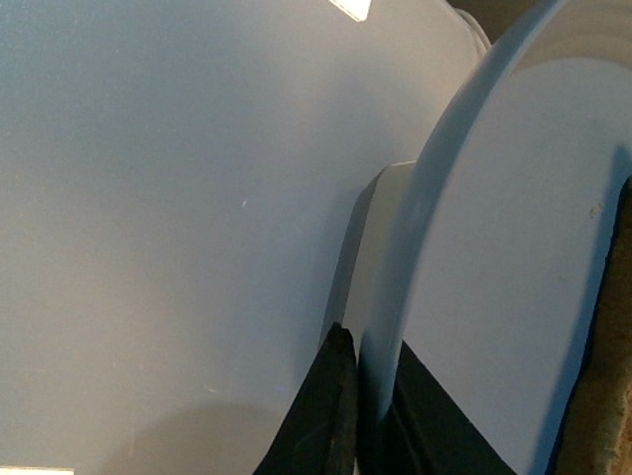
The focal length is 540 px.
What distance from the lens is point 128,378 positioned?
1.114ft

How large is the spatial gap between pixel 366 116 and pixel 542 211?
0.374m

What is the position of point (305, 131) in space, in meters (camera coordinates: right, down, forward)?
(-0.008, -0.089, 0.447)

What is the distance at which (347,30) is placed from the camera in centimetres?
48.7

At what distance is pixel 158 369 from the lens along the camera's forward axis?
353 mm

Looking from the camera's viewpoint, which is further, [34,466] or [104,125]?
[104,125]

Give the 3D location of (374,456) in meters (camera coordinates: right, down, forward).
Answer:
(0.009, 0.034, 0.083)

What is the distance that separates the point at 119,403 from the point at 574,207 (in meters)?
0.293

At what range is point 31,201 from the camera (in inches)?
12.18

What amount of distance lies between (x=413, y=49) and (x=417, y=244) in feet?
1.675

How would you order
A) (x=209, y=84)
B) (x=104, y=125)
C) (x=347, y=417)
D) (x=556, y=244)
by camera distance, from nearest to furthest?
(x=347, y=417) < (x=556, y=244) < (x=104, y=125) < (x=209, y=84)

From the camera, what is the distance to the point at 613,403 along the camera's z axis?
138 mm

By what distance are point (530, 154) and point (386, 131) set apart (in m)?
0.389

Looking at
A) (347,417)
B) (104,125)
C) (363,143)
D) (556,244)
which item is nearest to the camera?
(347,417)

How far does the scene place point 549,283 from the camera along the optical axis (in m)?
0.140

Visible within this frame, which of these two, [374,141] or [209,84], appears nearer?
[209,84]

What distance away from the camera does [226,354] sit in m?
0.386

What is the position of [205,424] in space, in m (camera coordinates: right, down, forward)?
(-0.077, 0.129, 0.372)

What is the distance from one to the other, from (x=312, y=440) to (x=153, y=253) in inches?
12.05

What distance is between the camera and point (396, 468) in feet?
0.248

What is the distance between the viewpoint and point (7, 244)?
0.300 meters

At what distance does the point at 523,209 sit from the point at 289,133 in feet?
1.059

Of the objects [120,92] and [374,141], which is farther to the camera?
[374,141]
